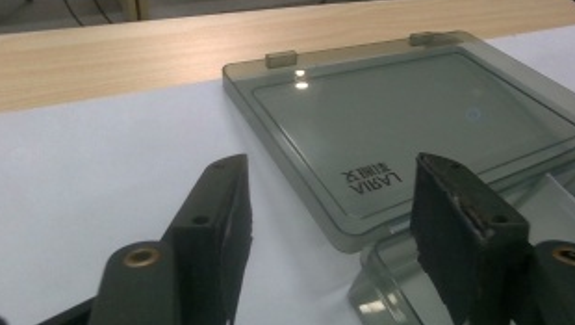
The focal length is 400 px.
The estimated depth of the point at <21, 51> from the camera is 263 millimetres.
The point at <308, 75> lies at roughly 247 millimetres from the camera.
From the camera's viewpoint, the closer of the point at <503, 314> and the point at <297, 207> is the point at <503, 314>.
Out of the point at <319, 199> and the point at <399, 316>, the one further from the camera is the point at <319, 199>.
